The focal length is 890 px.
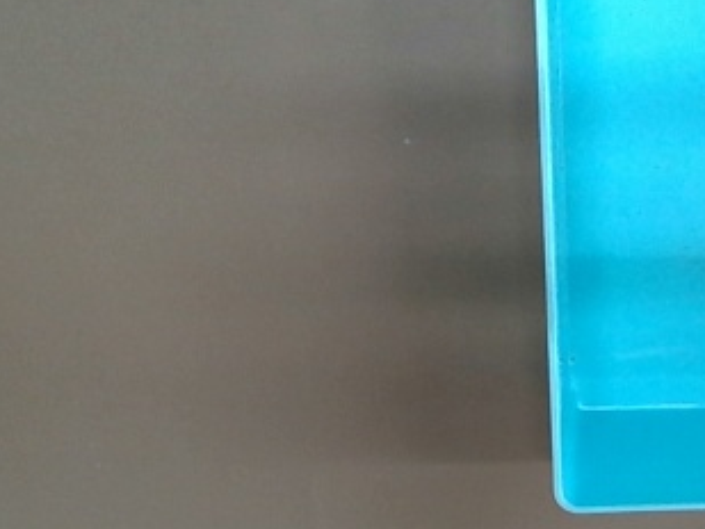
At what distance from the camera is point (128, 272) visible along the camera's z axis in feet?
2.005

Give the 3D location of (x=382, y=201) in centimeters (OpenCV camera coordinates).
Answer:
(2.0, -3.9, 55.7)

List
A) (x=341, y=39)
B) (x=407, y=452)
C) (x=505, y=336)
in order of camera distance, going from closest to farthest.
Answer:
1. (x=341, y=39)
2. (x=505, y=336)
3. (x=407, y=452)

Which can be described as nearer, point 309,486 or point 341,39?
point 341,39

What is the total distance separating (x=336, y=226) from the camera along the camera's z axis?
56.9 cm

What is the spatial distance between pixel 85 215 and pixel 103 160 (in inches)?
1.59

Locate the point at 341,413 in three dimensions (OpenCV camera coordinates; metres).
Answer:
(-0.006, 0.102, 0.617)

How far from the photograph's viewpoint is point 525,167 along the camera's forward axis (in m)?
0.530

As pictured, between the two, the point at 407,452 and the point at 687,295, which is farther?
the point at 407,452

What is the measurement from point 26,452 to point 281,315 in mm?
225

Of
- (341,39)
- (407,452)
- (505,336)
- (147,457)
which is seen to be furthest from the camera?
(147,457)

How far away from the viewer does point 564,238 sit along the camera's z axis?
21.24 inches

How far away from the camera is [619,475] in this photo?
1.666 ft

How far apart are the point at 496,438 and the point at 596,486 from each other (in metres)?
0.109

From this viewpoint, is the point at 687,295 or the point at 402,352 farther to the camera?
the point at 402,352

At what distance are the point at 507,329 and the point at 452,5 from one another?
0.678 ft

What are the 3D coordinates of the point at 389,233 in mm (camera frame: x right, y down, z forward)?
(24, -19, 564)

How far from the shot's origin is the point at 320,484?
64.1 centimetres

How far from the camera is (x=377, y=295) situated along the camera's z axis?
1.903 feet

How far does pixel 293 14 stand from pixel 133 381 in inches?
10.91

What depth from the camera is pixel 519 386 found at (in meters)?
0.582

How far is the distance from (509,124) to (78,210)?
0.282m

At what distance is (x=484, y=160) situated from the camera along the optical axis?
53.4cm
